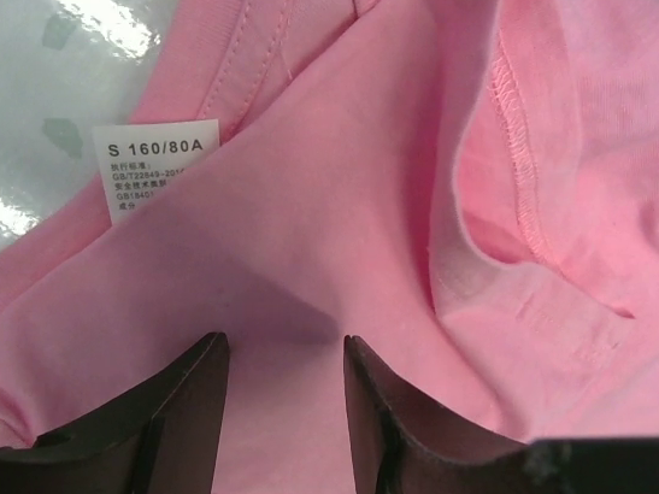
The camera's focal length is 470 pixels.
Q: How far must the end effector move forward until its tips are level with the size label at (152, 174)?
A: Around 0.7 inches forward.
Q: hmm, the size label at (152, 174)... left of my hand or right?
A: For the size label at (152, 174), it's left.
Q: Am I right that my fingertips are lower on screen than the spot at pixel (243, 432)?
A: No.
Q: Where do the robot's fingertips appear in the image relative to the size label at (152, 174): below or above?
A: In the image, the robot's fingertips are below the size label at (152, 174).
